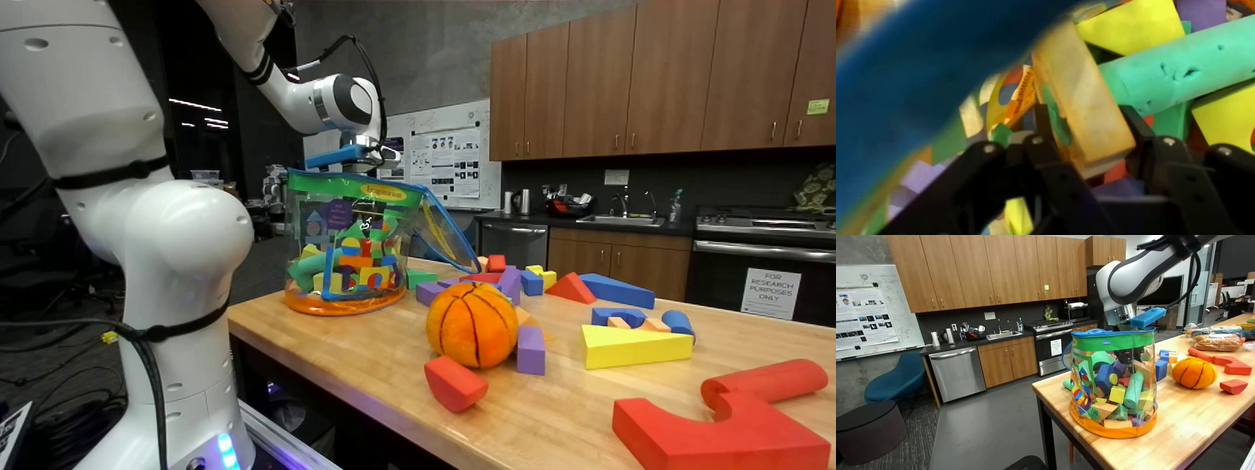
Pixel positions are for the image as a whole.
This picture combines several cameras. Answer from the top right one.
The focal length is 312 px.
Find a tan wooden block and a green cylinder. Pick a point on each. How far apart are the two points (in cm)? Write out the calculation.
Tan wooden block: at (1081, 75), depth ≈ 15.8 cm
Green cylinder: at (1201, 62), depth ≈ 16.7 cm
Gap across the image ≈ 6.7 cm
Depth gap = 16.7 − 15.8 = 0.9 cm
Total distance = √(gap across the image² + depth gap²) = √(6.7² + 0.9²) = 6.8 cm
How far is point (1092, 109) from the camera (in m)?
0.150
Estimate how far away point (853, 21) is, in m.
0.318
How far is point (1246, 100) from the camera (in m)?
0.179
